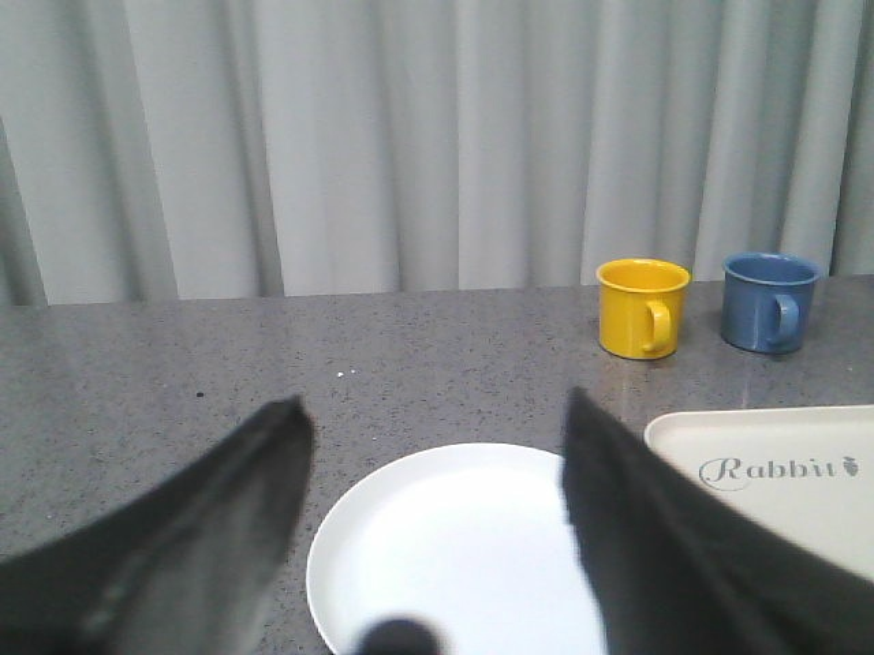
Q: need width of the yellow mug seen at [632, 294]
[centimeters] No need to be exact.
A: Around 7 centimeters, I'd say.
